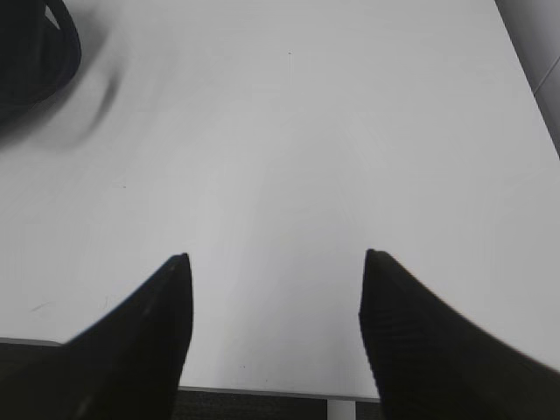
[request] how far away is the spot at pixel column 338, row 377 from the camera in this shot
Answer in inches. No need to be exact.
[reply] 12
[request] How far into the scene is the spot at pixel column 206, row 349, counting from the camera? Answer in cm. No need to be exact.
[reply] 32
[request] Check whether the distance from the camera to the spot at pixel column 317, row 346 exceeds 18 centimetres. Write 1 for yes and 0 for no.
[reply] 1
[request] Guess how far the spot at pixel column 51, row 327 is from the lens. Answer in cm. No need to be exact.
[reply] 32
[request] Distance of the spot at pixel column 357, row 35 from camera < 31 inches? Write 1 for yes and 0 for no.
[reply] 1
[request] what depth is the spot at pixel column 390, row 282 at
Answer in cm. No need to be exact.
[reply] 10
